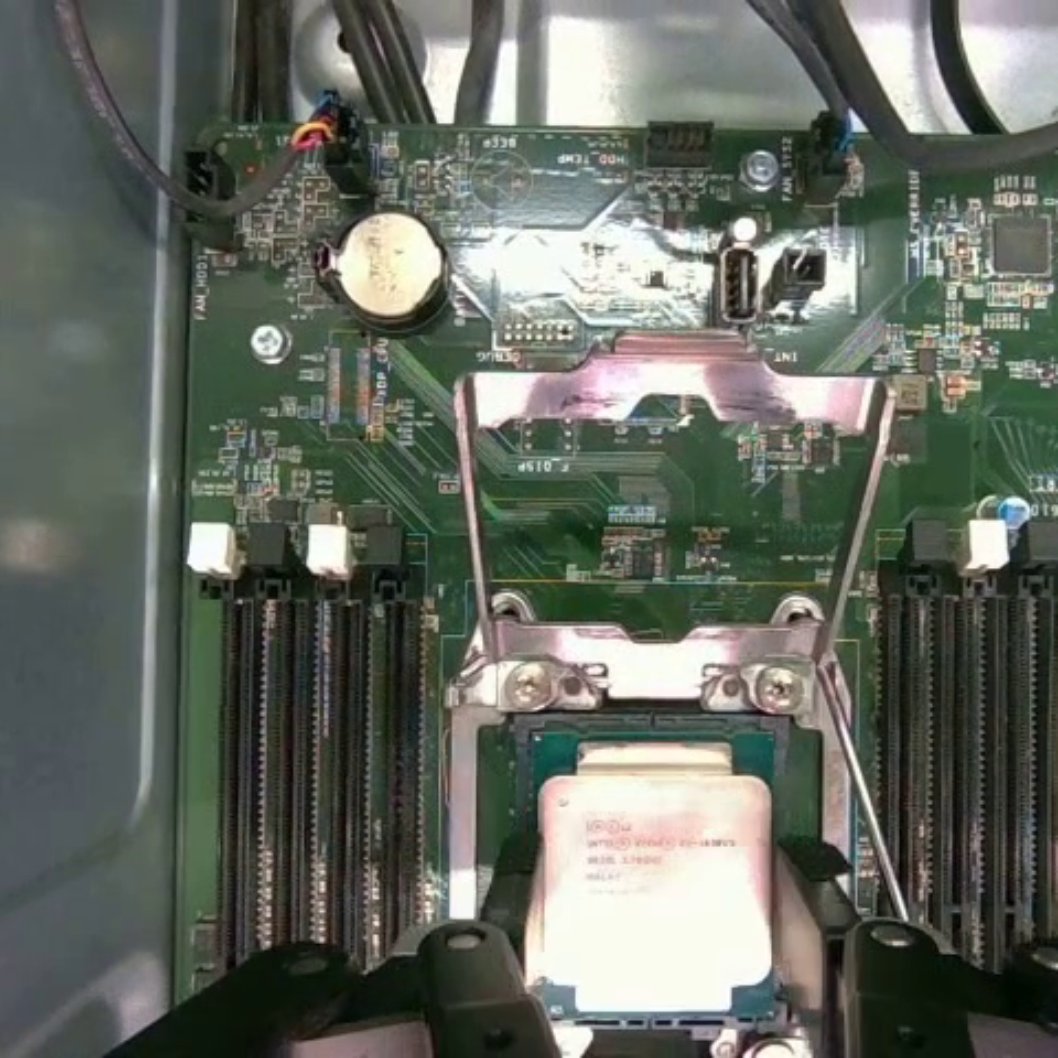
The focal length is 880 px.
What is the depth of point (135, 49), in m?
0.15
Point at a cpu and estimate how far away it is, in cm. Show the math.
Position in the image: (655, 891)
Edges: (649, 774), (649, 1012)
Size in pixels = 1012 - 774 = 238 px
Real size ~ 4.4 cm
Depth = focal length * real size / size in pixels = 880 * 4.4 / 238 = 16.3 cm
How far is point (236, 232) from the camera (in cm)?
17.0
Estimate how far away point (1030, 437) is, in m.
0.17
